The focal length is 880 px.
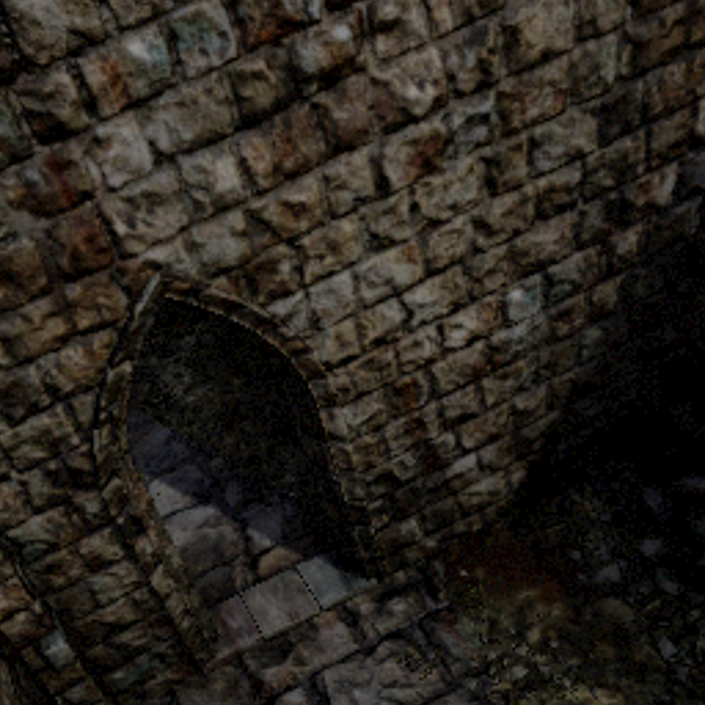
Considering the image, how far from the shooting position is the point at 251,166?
245 inches

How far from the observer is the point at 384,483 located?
8.36 meters

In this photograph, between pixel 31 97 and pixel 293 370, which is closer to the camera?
pixel 31 97

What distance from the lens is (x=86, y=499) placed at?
687cm

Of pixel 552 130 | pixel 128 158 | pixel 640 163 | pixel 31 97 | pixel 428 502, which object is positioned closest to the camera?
pixel 31 97

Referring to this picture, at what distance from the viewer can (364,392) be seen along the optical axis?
7.72 m

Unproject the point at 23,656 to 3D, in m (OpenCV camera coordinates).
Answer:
(-2.80, 2.58, 6.96)

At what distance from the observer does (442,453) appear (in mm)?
8484

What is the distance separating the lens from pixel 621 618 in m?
8.05

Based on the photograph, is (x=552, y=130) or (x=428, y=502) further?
(x=428, y=502)

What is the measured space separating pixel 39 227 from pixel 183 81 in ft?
4.20

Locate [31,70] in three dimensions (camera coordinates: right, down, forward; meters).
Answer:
(-1.88, -1.58, 5.40)

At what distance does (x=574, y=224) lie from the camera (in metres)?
7.73

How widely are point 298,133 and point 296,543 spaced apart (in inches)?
197

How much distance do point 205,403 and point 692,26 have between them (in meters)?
7.37

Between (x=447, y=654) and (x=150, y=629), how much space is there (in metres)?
2.86

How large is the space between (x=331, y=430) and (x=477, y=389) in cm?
146

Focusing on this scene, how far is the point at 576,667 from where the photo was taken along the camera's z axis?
25.5ft

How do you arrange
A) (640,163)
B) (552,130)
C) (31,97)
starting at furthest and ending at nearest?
(640,163) → (552,130) → (31,97)

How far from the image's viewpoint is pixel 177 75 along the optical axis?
579 centimetres

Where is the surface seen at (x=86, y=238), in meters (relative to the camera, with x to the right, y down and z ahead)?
(-1.77, -0.71, 5.95)

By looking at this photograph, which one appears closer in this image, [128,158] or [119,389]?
[128,158]

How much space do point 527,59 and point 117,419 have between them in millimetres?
3894
